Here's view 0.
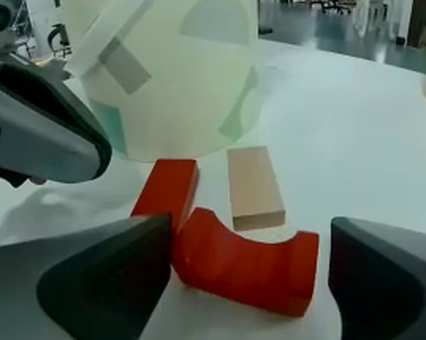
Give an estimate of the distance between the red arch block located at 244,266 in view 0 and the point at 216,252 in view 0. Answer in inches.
0.5 inches
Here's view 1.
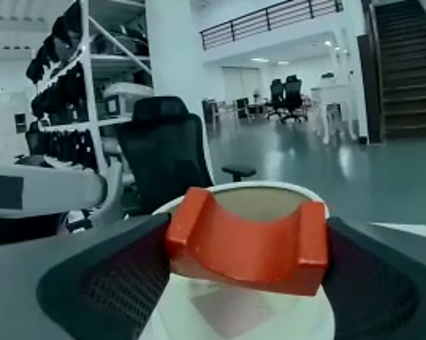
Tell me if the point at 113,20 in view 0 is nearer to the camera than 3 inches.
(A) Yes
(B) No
B
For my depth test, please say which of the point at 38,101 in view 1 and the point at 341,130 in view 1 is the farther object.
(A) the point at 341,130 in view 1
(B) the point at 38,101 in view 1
A
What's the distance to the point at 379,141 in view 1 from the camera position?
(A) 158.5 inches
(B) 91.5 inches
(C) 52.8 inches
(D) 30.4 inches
B
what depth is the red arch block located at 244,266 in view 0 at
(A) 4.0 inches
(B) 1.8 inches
A
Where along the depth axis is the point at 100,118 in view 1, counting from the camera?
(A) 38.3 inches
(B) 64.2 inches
B
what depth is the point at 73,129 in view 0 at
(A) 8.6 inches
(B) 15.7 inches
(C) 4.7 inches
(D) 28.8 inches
C
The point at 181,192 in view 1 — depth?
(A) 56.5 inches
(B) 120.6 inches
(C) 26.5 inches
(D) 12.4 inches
A
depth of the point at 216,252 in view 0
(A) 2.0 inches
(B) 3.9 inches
B
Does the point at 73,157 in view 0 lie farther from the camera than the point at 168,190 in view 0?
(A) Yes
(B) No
B
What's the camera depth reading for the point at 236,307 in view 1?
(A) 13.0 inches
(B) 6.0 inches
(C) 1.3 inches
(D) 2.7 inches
B
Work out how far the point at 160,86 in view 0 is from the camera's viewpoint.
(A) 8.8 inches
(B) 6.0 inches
B
